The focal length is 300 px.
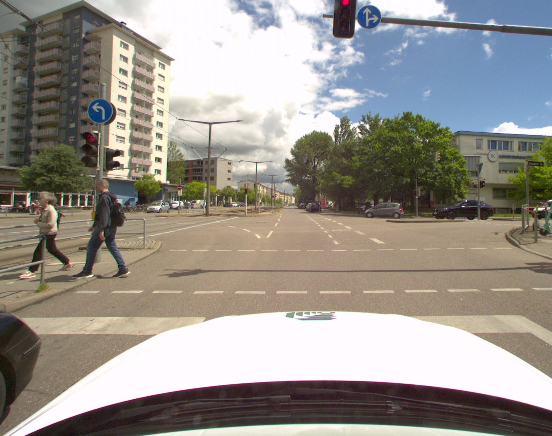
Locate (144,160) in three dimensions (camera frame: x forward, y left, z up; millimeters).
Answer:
(68537, 28033, 12415)

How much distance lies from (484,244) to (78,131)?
73579mm

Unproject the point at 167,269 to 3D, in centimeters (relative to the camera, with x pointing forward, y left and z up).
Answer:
(710, 234, -109)

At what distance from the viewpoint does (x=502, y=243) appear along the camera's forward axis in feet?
30.8

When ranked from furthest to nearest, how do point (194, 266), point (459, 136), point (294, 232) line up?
point (459, 136) → point (294, 232) → point (194, 266)

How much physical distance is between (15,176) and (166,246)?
50.6 metres

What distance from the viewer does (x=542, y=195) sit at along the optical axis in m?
36.5

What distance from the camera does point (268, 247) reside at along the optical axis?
9.74 meters

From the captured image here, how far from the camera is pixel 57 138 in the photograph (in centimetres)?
6692

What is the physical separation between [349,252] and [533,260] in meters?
4.39

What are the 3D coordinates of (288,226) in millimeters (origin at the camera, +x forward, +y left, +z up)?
(18304, -829, -460)

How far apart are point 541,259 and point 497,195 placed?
4040 cm

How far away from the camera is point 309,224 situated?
1909cm

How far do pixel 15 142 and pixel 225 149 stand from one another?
68.9m

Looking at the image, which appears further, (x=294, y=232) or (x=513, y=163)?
(x=513, y=163)

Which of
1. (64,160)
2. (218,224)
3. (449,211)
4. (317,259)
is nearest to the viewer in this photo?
(317,259)

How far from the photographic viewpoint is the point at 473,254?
24.9ft

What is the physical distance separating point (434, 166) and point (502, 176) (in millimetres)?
14627

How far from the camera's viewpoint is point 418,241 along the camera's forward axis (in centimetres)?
1038

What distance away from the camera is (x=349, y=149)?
153 ft

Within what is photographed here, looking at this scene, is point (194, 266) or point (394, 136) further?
point (394, 136)

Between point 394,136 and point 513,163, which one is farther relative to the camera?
point 513,163

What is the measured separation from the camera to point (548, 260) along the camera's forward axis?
653 centimetres
